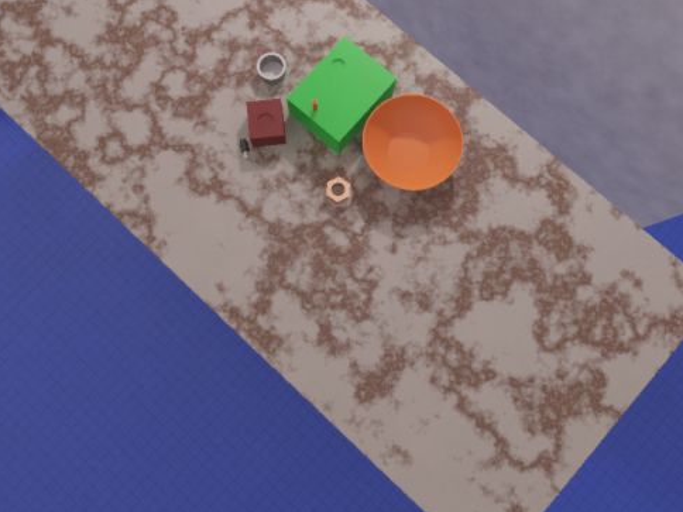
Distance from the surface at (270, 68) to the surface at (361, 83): 0.184 m
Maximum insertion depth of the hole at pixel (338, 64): 0.004 m
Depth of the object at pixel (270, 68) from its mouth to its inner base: 0.024 m
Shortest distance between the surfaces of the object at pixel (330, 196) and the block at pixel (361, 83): 0.046 m
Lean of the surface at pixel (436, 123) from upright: 43 deg
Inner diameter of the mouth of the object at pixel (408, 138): 0.164 m
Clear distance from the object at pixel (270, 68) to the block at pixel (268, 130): 0.044 m
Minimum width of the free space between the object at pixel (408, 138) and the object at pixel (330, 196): 0.049 m
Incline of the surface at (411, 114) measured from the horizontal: 45 deg
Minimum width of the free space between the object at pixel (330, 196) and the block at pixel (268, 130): 0.106 m
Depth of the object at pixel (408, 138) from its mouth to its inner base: 0.055 m
